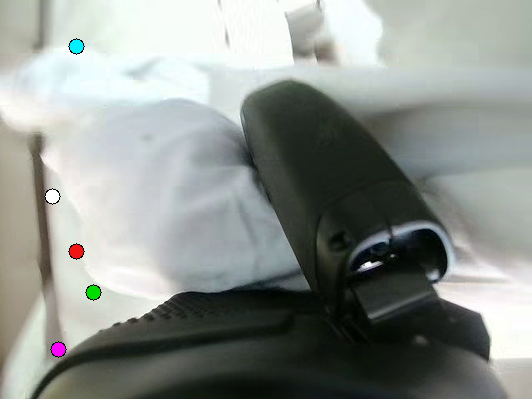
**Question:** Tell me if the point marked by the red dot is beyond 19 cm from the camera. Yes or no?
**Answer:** Yes

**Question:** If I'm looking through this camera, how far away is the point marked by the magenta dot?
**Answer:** About 44.5 cm

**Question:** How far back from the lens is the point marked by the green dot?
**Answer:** About 46.0 cm

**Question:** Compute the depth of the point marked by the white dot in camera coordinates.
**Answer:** About 47.7 cm

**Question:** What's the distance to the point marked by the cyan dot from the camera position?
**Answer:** About 48.3 cm

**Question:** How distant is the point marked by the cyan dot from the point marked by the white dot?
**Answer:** About 28.9 cm

